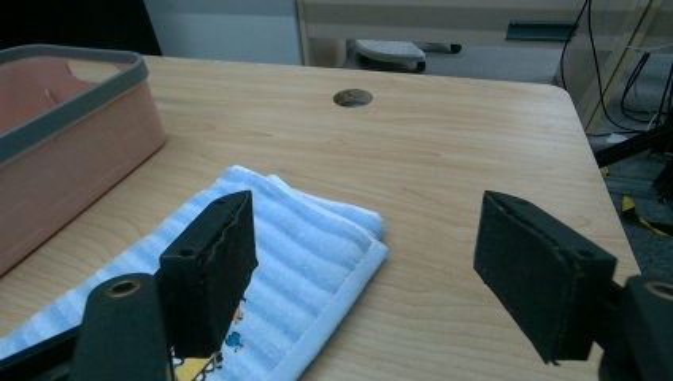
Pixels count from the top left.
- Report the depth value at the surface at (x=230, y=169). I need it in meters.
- 0.292 meters
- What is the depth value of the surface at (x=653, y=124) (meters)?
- 1.362 meters
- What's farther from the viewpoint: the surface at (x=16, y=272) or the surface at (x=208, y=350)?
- The surface at (x=16, y=272)
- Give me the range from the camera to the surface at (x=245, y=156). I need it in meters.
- 0.345 meters
